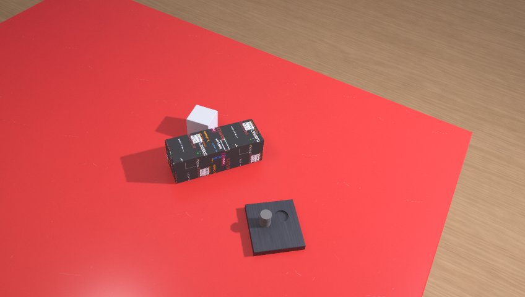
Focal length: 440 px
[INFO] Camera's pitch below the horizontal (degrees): 48
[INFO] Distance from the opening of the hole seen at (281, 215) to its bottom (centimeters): 0.3
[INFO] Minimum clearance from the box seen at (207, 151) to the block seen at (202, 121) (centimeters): 1.9
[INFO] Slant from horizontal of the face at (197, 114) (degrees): 0
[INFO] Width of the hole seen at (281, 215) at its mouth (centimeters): 2.1
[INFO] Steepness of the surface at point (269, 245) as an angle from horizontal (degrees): 0
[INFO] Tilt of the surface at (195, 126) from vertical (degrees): 0
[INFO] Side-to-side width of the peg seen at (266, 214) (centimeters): 1.7
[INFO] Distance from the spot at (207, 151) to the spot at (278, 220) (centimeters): 15.6
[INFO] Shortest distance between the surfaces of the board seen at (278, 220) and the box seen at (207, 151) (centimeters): 8.3
